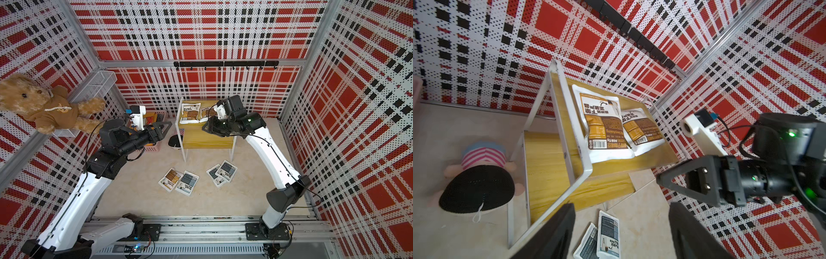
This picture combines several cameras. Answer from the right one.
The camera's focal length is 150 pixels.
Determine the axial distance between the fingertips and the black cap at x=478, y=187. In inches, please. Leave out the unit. 5.7
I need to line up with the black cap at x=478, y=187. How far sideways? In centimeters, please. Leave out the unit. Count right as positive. -28.7
